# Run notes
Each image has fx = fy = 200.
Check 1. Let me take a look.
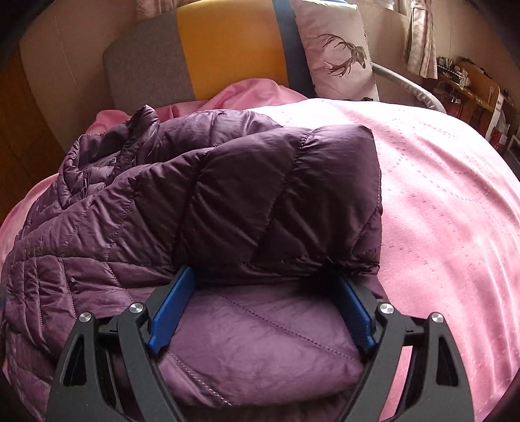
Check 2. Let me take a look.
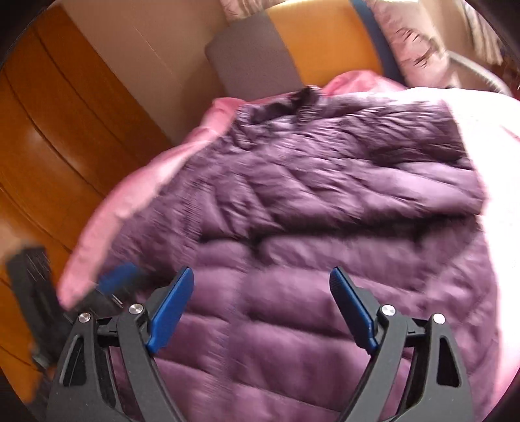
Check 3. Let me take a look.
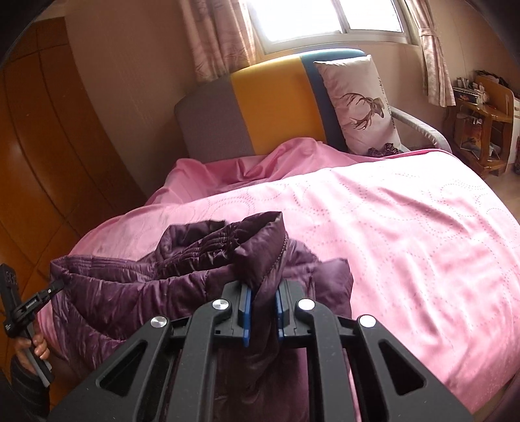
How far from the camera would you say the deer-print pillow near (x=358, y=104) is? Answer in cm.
71.2
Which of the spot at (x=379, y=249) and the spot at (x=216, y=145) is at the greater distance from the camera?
spot at (x=216, y=145)
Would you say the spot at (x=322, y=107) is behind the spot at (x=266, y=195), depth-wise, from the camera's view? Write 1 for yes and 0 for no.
1
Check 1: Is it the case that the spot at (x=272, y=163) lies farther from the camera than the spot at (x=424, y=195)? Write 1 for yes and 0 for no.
0
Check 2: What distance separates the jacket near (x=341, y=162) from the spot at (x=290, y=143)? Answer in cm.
7.4
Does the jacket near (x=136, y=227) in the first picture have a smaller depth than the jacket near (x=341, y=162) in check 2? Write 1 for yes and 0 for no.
1
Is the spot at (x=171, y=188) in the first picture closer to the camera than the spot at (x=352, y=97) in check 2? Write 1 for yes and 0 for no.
1
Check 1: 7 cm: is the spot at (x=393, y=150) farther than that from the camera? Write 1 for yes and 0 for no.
1
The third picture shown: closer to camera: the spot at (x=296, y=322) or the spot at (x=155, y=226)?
spot at (x=296, y=322)
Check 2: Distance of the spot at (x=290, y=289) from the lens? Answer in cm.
13.1
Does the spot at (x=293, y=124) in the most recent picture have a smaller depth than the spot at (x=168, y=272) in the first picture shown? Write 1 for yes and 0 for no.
0
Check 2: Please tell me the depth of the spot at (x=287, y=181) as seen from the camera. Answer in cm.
18.8
